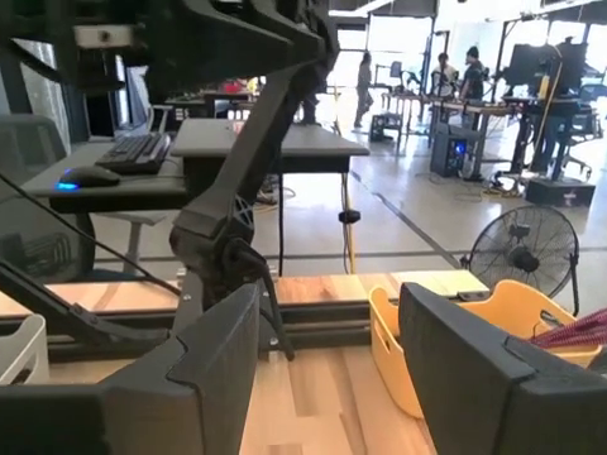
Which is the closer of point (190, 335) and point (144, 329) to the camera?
point (190, 335)

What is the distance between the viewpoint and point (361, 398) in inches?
16.22

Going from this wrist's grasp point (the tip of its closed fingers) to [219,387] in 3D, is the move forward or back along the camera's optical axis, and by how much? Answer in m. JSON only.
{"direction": "back", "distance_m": 0.044}

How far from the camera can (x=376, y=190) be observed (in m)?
4.262

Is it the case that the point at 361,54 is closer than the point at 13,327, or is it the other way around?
the point at 13,327

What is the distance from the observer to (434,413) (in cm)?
8.6

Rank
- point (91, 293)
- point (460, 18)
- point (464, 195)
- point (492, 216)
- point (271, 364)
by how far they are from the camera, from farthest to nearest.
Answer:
point (460, 18) → point (464, 195) → point (492, 216) → point (91, 293) → point (271, 364)

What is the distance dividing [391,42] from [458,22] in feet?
2.447

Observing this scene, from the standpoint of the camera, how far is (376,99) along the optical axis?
4984mm

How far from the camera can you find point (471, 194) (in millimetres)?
4208

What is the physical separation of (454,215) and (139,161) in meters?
3.096

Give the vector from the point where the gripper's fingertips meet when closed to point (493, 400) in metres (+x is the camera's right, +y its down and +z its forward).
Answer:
(0.023, 0.009, -0.043)

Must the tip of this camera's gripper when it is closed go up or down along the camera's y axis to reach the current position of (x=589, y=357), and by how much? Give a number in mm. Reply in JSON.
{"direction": "down", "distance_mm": 101}

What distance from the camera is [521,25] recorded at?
4448 millimetres

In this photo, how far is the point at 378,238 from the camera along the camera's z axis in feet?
10.042

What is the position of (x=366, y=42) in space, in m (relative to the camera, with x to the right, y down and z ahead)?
(0.711, -2.113, 4.680)

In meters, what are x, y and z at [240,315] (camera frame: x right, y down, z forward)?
(-0.013, 0.018, 0.082)

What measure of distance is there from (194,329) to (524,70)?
451.9 cm

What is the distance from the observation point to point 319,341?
19.09 inches

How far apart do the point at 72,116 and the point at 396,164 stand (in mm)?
4006

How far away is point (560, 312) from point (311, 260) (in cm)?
219.6

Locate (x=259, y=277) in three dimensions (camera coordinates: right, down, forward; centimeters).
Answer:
(-5.0, 5.7, 46.6)

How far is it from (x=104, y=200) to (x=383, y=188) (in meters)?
3.697

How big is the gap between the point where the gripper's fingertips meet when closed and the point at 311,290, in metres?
0.509

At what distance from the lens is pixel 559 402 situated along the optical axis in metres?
0.053

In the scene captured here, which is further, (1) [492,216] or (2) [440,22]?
(2) [440,22]

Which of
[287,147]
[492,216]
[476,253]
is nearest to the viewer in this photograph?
[287,147]
